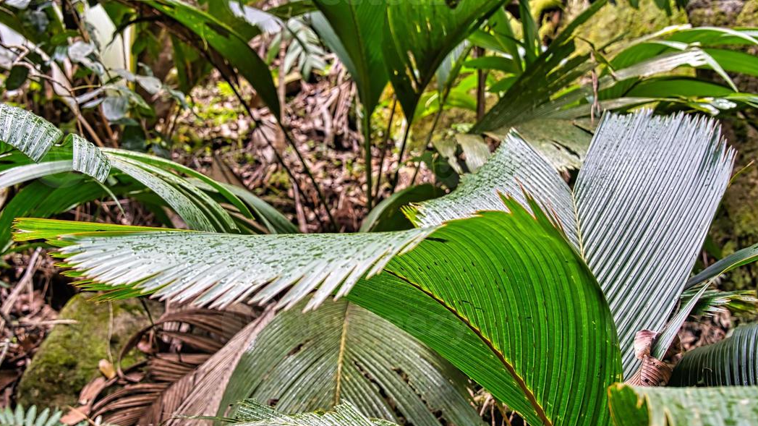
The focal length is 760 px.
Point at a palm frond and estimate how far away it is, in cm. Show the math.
Pixel: (647, 213)
Edges: (626, 372), (666, 116)
Span in the image = √((666 - 626)² + (372 - 116)²) = 259 px
True span ≈ 44.8 cm
Distance = focal length · true span / span in the image = 760 · 44.8 / 259 = 131.5 cm
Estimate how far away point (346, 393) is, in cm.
160.5
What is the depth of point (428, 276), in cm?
107.7
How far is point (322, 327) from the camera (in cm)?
177.4
